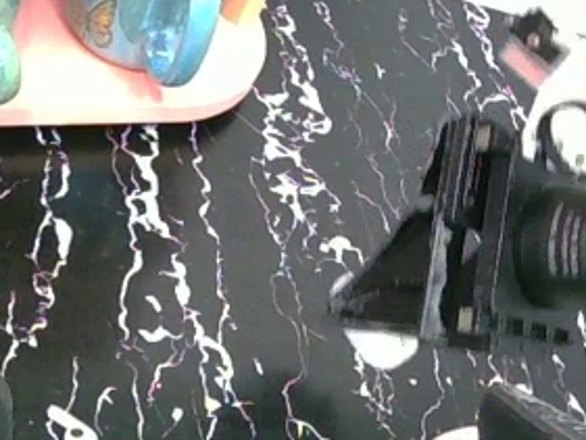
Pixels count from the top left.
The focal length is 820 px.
> The spot at pixel (426, 324) nearer to the lens than the spot at pixel (49, 1)? True or false?
True
> Depth to the spot at pixel (539, 301), please.
Its depth is about 35.6 cm.
> What depth would a depth sensor at the camera report for the spot at pixel (236, 211)?
52.4 cm or so.
> If you measured from the camera, would the spot at pixel (11, 213) or the spot at pixel (499, 86) be closer?
Going with the spot at pixel (11, 213).
> Range to the spot at pixel (76, 357)?
I'd estimate 41.7 cm.
> How far would I have to move to get from the spot at pixel (499, 86) to the spot at pixel (49, 1) in a straight line?
Just about 39.8 cm.
